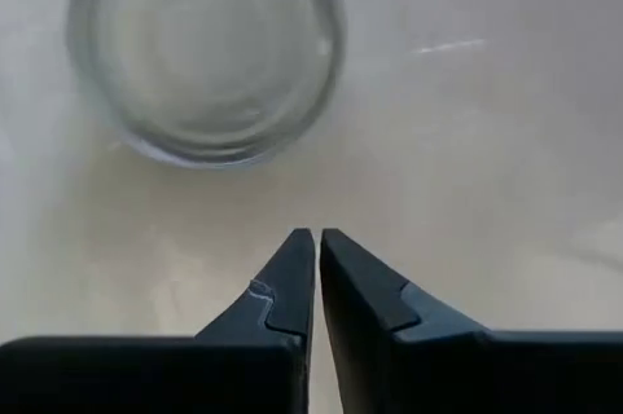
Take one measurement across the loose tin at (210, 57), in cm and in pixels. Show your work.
True size ≈ 10.9 cm
Edges: (71, 57), (341, 57)
Apparent size = 341 − 71 = 270 px
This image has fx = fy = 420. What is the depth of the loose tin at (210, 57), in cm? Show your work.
Depth = focal length × true size / apparent size = 420 × 10.9 / 270 = 17.0 cm
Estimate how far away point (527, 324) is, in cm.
20.9
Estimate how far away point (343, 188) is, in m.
0.19
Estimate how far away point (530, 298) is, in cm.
20.9
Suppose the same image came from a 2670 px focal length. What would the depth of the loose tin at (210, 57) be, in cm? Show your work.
Depth = focal length × true size / apparent size = 2670 × 10.9 / 270 = 107.8 cm
